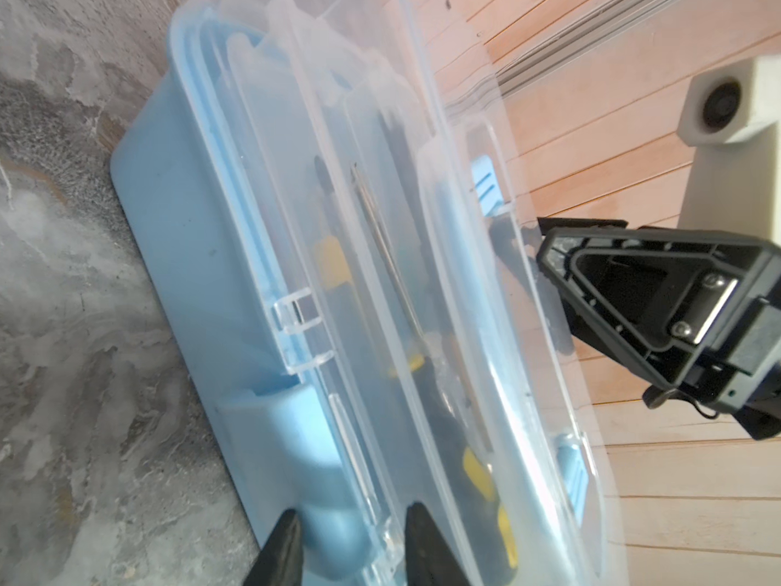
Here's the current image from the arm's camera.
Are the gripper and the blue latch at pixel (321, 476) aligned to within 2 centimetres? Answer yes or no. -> Yes
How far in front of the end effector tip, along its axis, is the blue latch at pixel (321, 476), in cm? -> 1.2 centimetres.
